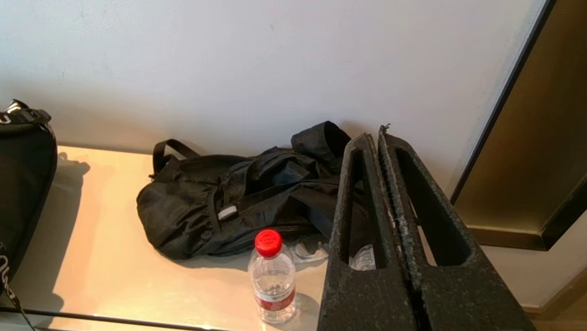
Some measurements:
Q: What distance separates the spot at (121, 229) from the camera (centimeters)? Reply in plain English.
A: Close to 72.9cm.
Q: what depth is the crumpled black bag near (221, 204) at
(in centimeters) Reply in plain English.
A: Roughly 67.3cm.
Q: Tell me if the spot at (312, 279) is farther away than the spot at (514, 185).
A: no
